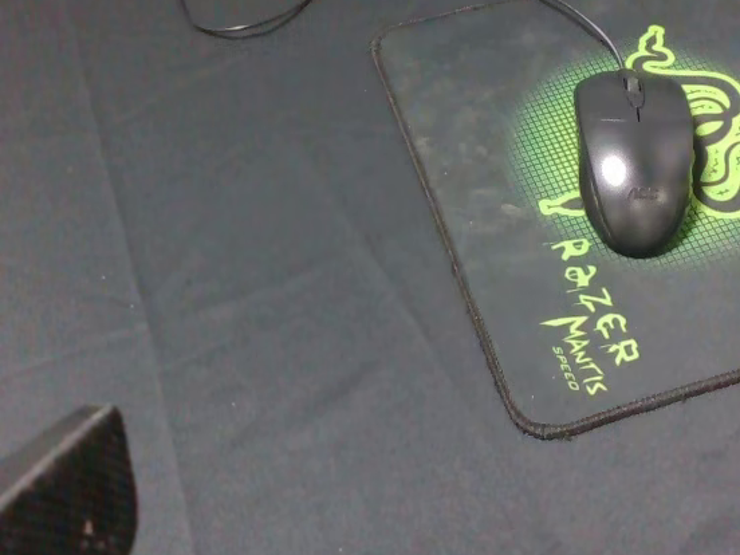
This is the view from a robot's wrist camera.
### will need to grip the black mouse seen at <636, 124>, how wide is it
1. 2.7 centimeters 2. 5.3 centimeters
2.

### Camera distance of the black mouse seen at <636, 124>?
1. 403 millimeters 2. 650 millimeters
1.

